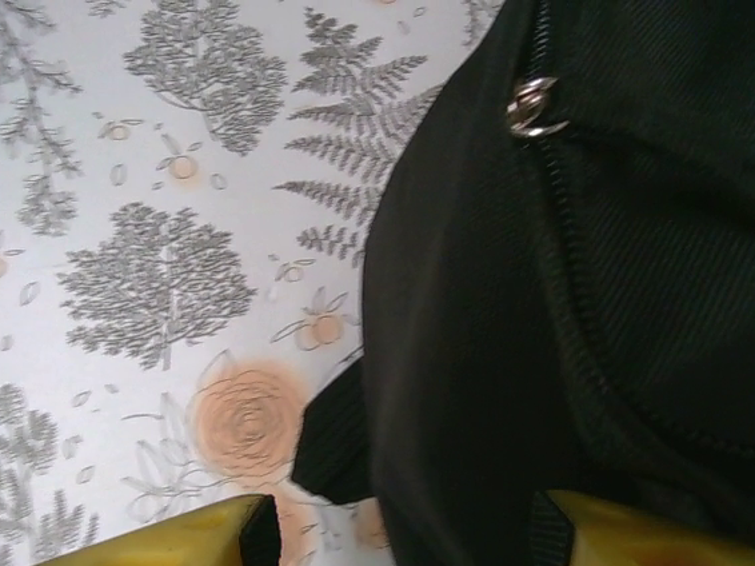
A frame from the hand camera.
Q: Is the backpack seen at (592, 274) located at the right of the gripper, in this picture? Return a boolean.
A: True
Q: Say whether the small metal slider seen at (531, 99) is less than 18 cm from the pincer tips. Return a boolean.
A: True
